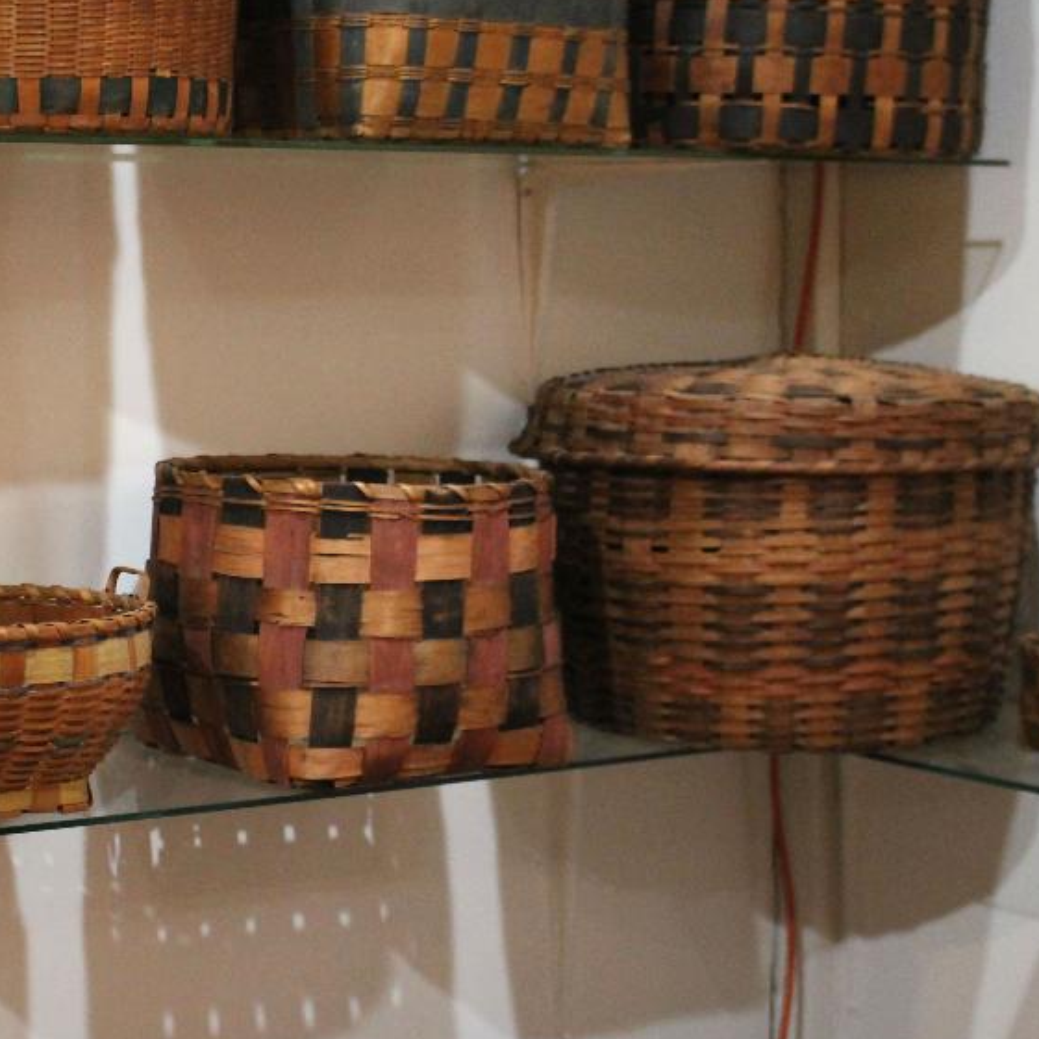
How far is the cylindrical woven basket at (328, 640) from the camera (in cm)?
154.6
